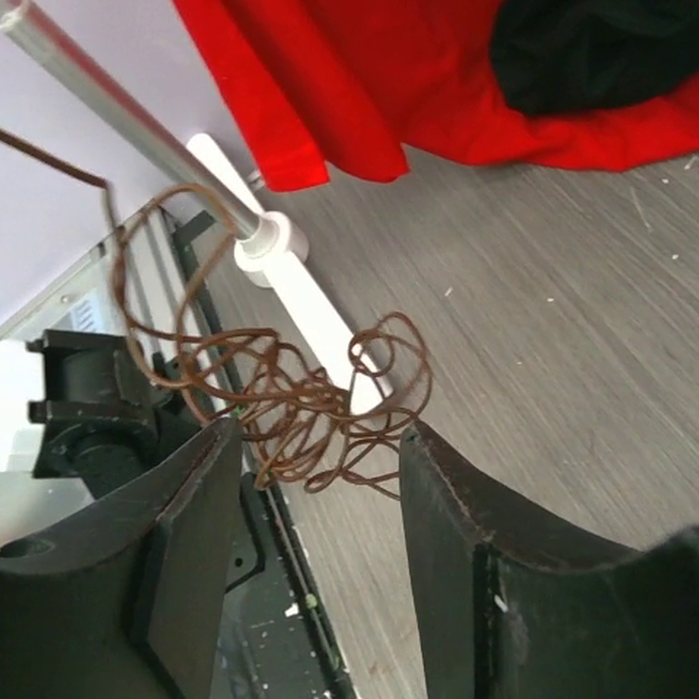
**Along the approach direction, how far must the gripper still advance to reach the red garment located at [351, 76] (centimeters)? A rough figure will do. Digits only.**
23

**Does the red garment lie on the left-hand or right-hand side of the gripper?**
right

